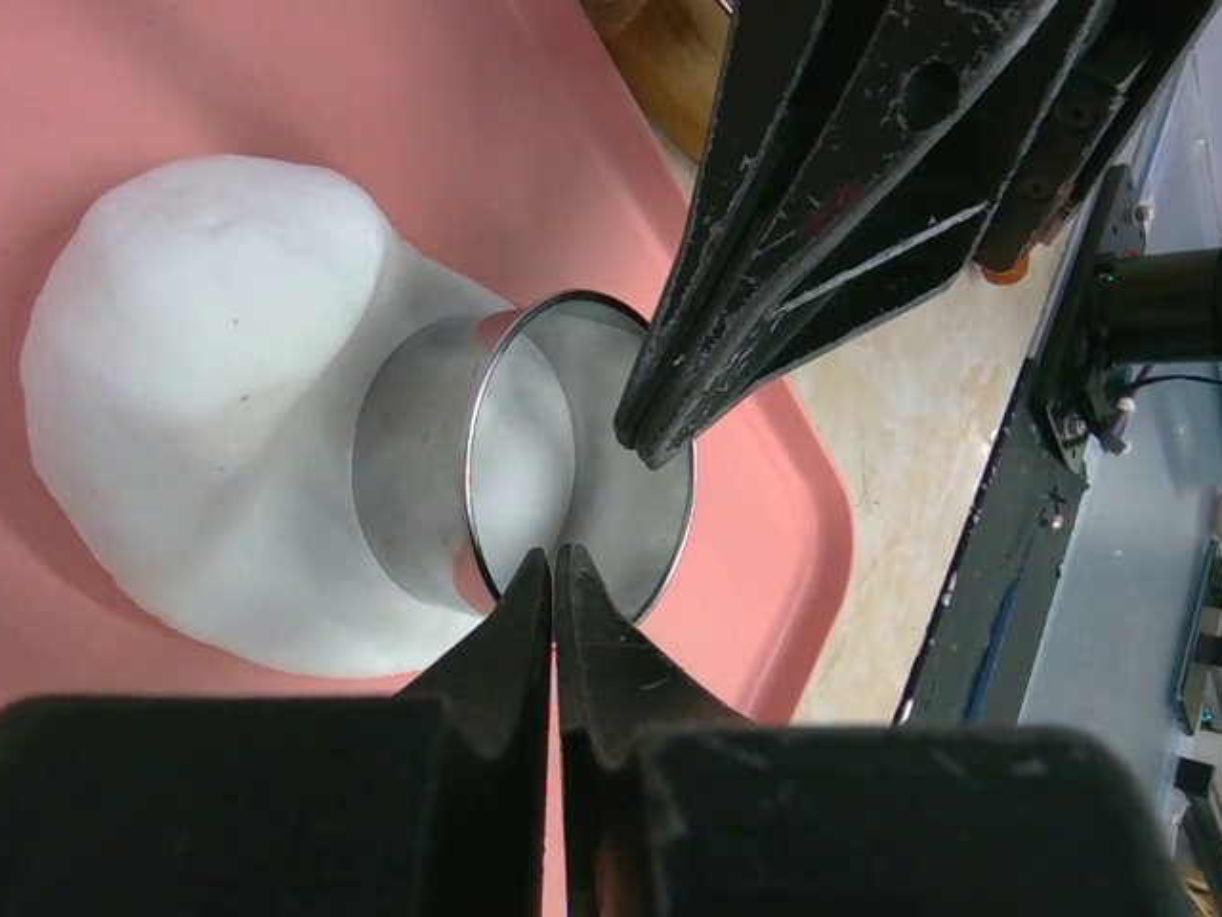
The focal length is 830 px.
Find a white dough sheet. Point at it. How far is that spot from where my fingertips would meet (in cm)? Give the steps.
Where the fingertips would meet: pixel (557, 565), depth ≈ 14.9 cm
White dough sheet: pixel (237, 295), depth ≈ 12.1 cm
Ahead = object depth - fingertip depth = 12.1 - 14.9 = -2.8 cm
Right of the fingertips ≈ -4.7 cm
Down from the fingertips ≈ -4.3 cm
Distance = sqrt(ahead^2 + right^2 + down^2) = sqrt((-2.8)^2 + (-4.7)^2 + (-4.3)^2) = 7.0 cm
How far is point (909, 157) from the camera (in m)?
0.124
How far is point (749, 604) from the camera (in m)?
0.273
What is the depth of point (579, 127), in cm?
20.9
